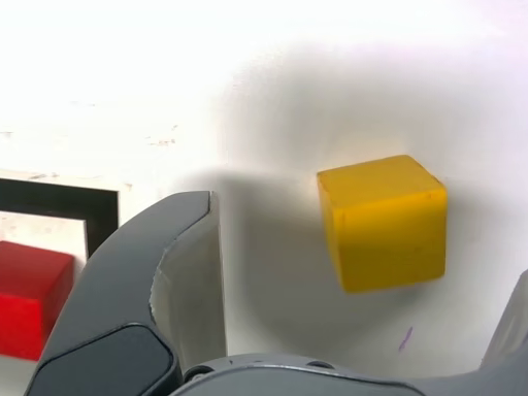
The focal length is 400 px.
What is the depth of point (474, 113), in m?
0.166
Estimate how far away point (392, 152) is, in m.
0.176
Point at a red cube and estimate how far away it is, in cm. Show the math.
Pixel: (11, 295)
Edge pixels: (0, 353), (21, 246)
Span in the image = sqrt((21 - 0)^2 + (353 - 246)^2) = 109 px
Physical span ≈ 5.4 cm
Distance from the camera = focal length * physical span / span in the image = 400 * 5.4 / 109 = 19.8 cm
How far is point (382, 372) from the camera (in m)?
0.239
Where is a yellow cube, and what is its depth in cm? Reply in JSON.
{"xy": [385, 206], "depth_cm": 14.6}
